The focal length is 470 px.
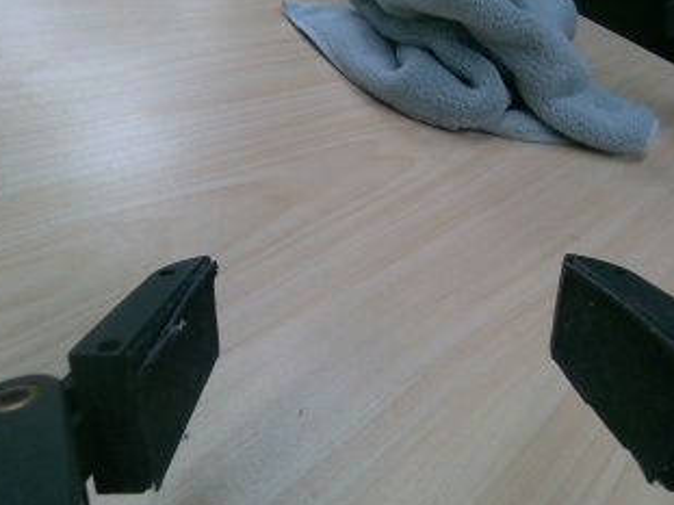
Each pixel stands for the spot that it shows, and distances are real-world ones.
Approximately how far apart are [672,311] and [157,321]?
0.271 ft

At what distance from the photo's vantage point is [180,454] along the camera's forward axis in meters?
0.140

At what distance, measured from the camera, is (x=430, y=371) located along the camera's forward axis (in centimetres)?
17.9

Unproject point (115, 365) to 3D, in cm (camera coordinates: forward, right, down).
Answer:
(6.4, -3.0, 1.5)

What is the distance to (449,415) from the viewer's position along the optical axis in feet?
0.553

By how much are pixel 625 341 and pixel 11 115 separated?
0.827ft

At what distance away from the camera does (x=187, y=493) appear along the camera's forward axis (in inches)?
5.24

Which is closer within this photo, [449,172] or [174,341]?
[174,341]

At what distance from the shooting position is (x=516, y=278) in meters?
0.224

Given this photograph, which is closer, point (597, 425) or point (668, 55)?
point (597, 425)

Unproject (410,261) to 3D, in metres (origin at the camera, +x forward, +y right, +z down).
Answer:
(0.215, 0.034, 0.004)

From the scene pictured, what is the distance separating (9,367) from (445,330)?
0.503ft

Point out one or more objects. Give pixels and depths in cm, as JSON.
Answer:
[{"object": "towel", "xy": [486, 59], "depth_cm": 28.9}]

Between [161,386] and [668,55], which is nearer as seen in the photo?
[161,386]

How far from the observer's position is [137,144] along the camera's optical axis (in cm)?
22.2

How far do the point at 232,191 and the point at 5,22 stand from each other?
17.6cm

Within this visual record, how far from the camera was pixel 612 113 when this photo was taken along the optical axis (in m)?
0.323

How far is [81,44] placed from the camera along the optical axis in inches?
10.48
